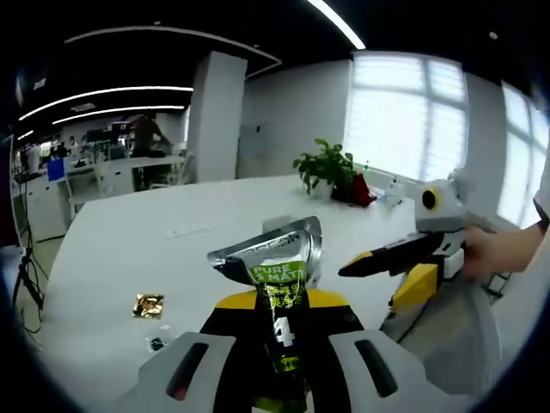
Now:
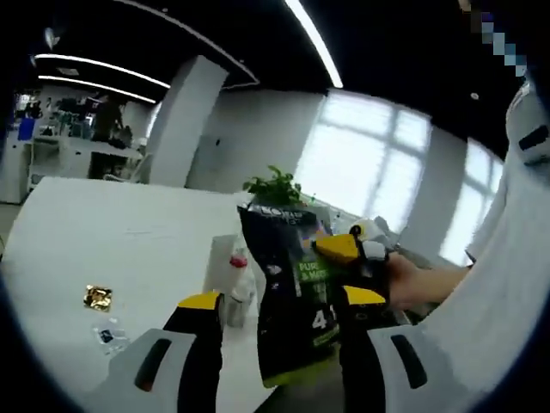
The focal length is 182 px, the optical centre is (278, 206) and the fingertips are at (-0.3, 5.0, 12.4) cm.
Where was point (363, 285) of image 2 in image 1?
[437, 261]
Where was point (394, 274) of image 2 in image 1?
[470, 244]
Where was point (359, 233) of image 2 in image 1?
[433, 200]
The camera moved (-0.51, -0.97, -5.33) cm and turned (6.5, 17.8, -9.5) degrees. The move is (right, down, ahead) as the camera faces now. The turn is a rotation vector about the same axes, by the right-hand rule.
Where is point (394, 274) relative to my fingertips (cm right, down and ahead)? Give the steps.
Same point in image 1: (470, 244)
Lens distortion: too large to triangulate
Depth by eye ≈ 21.1 cm
Right of the camera ≈ 16.6 cm
Down from the camera ≈ 9.8 cm
Offset = (right, down, depth) − fingertips = (16.6, 9.8, 21.1) − (-0.3, 5.0, 12.4) = (16.9, 4.8, 8.7) cm
Between the fingers? no
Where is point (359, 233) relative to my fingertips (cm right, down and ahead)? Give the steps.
Same point in image 1: (433, 200)
Lens distortion: too large to triangulate
Depth by eye ≈ 26.5 cm
Right of the camera ≈ 12.7 cm
Down from the camera ≈ 4.3 cm
Offset = (right, down, depth) − fingertips = (12.7, 4.3, 26.5) − (-0.3, 5.0, 12.4) = (13.0, -0.7, 14.1) cm
Between the fingers? no
